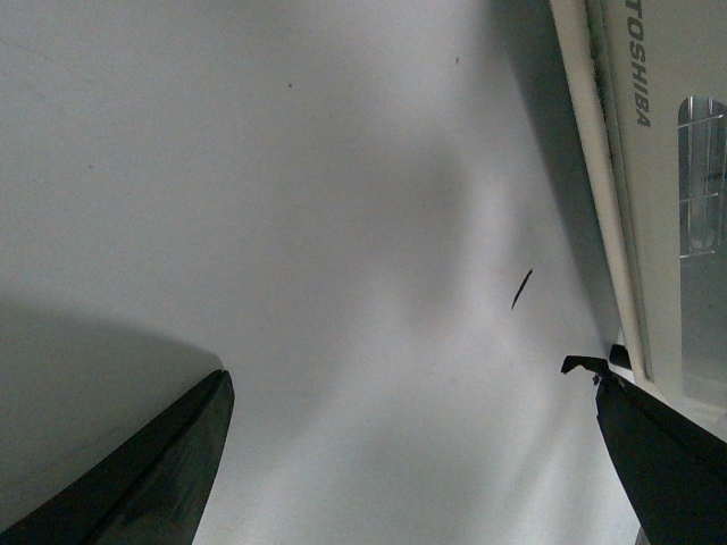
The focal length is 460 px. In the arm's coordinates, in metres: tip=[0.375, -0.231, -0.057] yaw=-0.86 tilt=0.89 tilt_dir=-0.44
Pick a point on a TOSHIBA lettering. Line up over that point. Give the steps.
TOSHIBA lettering: at (638, 67)
Where the gripper would land: (325, 347)
Offset right in the image ≈ 0.072 m
Offset up in the image ≈ 0.076 m
Image right, in the arm's axes = (cos(yaw), sin(yaw)) = (cos(-0.86), sin(-0.86)) = (0.652, -0.758)
Image up, in the arm's axes = (-sin(yaw), cos(yaw)) = (0.758, 0.652)
Move = offset right × image right + offset up × image up = 0.072 × (0.652, -0.758) + 0.076 × (0.758, 0.652) = (0.105, -0.005) m
Target = tip + move = (0.375, -0.231) + (0.105, -0.005) = (0.480, -0.236) m
Distance to move = √(0.105² + (-0.005)²) = 0.105 m
Lined up before moving (within 0.02 m)? 0.105 ≥ 0.02, so no
